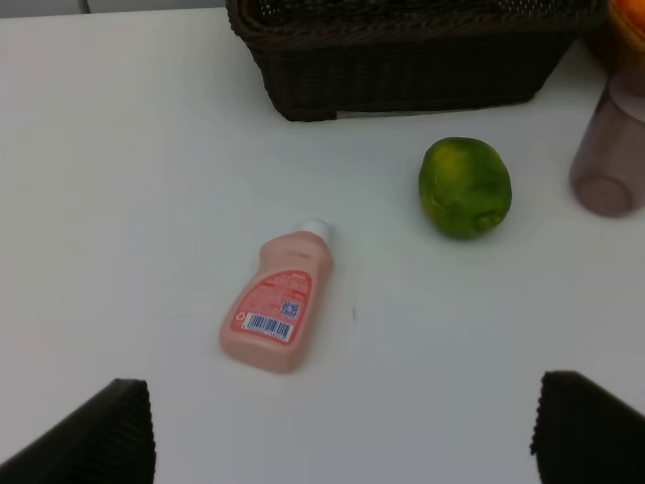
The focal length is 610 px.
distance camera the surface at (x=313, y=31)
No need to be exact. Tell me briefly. I'd say 436 mm.
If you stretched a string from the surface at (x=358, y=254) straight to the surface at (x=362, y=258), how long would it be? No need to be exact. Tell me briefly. Close to 5 mm.
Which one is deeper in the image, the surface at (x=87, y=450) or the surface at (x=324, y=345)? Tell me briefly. I think the surface at (x=324, y=345).
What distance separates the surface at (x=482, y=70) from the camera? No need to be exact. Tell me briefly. About 486 mm from the camera.
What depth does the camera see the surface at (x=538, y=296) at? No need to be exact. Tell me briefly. 421 mm.
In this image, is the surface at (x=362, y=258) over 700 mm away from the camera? nope
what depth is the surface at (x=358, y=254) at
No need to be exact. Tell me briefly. Depth: 441 mm.
